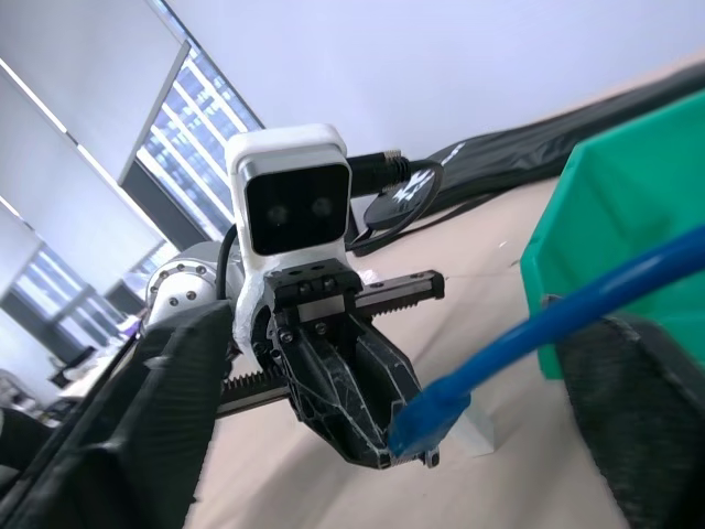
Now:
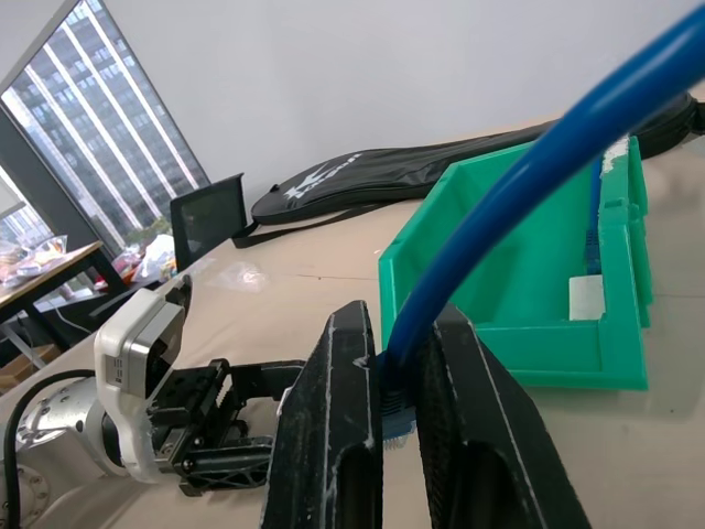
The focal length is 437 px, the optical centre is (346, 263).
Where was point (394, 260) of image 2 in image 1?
[537, 259]
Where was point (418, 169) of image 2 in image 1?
[532, 151]
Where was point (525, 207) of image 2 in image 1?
on the gripper
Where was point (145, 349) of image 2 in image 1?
moved
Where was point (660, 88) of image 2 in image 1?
on the gripper
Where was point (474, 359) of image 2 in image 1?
on the gripper
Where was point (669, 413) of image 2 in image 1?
out of view
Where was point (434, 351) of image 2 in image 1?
on the gripper
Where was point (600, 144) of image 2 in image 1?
on the gripper
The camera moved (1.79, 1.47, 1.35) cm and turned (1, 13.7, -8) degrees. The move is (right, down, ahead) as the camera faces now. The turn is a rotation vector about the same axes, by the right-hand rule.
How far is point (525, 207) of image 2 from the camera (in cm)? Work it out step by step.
In image 1: it moves with the camera, so can't triangulate
Estimated depth: about 5.7 cm
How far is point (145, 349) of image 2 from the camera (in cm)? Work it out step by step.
In image 1: it moved, so can't triangulate
Estimated depth: about 20.4 cm
